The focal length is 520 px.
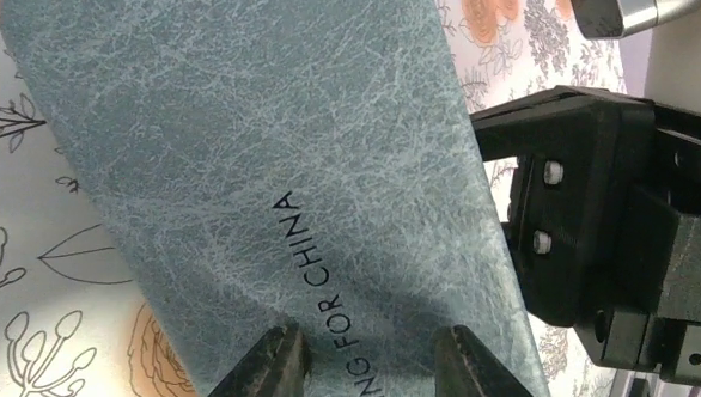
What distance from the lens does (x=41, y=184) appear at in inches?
4.20

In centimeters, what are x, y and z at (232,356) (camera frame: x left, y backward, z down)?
(2.2, -9.9, 2.9)

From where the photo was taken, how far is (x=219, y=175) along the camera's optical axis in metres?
0.086

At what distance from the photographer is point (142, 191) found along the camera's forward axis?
88 mm

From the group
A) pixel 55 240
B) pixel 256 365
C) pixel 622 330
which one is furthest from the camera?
pixel 622 330

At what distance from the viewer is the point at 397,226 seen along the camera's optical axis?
3.51 inches

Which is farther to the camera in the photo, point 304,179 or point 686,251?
point 686,251

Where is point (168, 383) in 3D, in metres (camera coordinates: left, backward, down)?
(0.044, -0.128, 0.044)

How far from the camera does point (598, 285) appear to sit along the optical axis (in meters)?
0.142

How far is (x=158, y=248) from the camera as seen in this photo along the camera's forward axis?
9.1 centimetres

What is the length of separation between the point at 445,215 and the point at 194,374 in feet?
0.185

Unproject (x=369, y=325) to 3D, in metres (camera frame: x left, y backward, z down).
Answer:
(-0.003, -0.096, 0.023)

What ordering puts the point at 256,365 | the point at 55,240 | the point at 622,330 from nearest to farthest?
the point at 256,365, the point at 55,240, the point at 622,330

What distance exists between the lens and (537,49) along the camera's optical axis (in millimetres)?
324

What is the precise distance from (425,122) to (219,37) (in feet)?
0.115

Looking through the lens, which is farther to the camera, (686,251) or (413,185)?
(686,251)

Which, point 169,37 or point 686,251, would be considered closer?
point 169,37

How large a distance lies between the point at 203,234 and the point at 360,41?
0.042 m

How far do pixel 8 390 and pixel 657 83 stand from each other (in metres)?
0.186

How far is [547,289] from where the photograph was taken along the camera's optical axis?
0.151 m

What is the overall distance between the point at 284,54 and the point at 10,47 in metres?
0.043

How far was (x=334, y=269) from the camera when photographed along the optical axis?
92 mm

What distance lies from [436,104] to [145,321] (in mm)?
86
